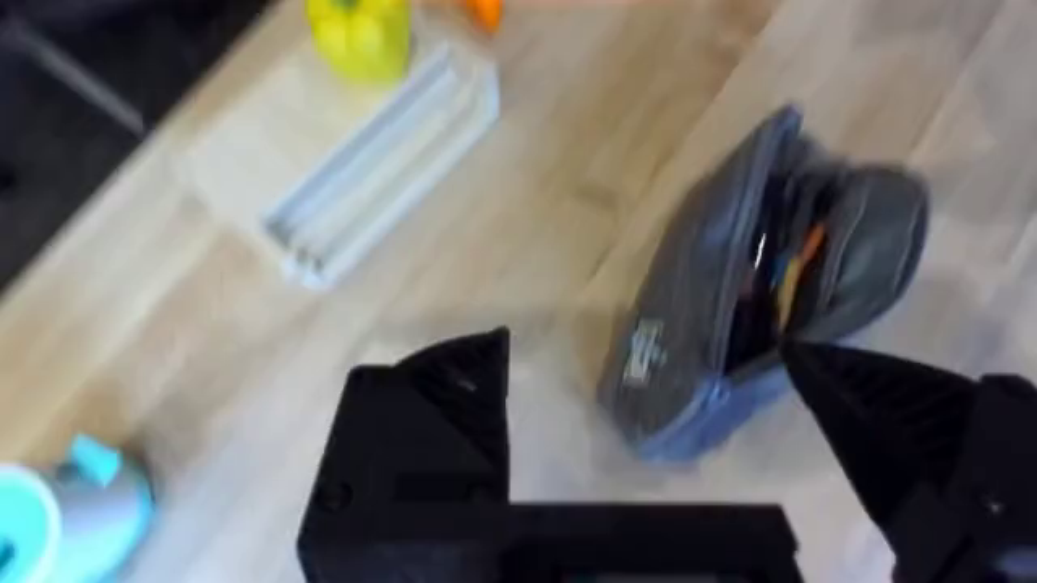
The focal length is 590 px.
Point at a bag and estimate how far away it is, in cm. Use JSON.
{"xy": [789, 251], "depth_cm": 36.2}
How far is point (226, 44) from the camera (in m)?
1.450
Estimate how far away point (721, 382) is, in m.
0.297
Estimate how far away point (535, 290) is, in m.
0.402
